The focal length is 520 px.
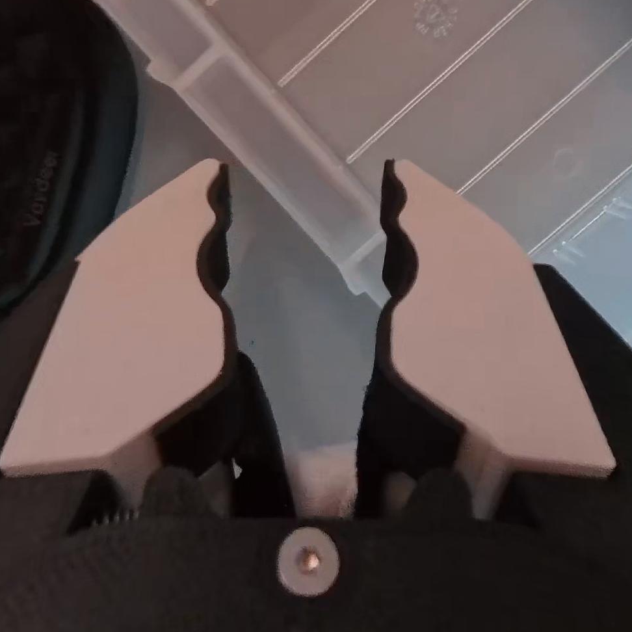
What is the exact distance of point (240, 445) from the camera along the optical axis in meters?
0.21

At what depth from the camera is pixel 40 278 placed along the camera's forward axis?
165 mm

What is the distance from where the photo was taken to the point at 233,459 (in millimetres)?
208

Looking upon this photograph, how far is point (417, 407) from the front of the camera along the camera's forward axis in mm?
74

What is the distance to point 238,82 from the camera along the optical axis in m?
0.12

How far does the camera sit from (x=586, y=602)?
0.179 feet

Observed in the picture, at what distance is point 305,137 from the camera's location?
12.3 cm
